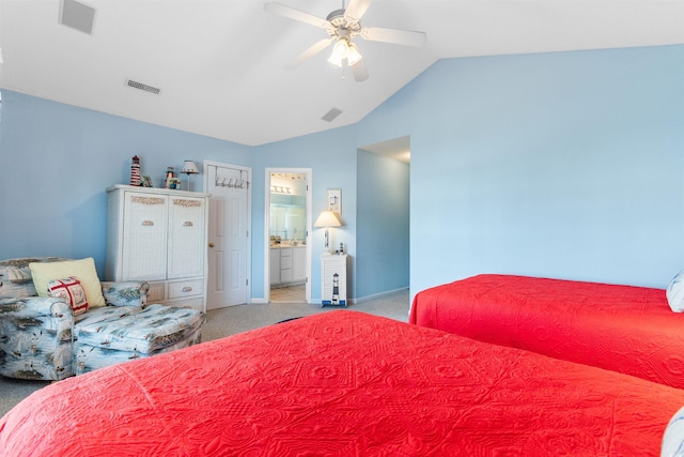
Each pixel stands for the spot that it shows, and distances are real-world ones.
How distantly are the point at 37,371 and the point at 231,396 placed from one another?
2.41 meters

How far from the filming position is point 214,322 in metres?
3.93

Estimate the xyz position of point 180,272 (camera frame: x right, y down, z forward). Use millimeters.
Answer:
(-1848, 500, 3711)

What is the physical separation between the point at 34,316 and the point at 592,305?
12.0ft

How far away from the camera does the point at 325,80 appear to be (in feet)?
12.6

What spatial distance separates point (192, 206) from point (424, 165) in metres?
2.85

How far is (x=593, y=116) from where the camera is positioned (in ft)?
9.37

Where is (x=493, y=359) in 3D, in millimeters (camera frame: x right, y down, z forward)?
(526, 454, 1132)

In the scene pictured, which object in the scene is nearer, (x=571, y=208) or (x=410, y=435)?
(x=410, y=435)

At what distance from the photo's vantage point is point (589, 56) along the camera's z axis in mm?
2898

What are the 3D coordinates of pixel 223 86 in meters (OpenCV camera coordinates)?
(-1.30, -1.57, 3.58)

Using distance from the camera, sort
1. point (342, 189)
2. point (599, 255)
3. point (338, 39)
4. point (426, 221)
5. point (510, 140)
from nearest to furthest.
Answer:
point (338, 39) → point (599, 255) → point (510, 140) → point (426, 221) → point (342, 189)

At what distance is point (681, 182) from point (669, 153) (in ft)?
0.78

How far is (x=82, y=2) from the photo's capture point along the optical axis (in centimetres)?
235

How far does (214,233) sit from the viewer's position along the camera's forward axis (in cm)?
459

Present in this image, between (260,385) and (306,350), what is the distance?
11.9 inches

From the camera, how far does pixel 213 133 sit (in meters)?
4.48

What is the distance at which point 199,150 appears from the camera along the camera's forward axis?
4438 mm

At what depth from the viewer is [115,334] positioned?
2285 mm

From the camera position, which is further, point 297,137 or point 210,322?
point 297,137

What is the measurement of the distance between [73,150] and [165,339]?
95.7 inches

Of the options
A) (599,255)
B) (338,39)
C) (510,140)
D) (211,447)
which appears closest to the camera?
(211,447)

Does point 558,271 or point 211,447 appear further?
point 558,271
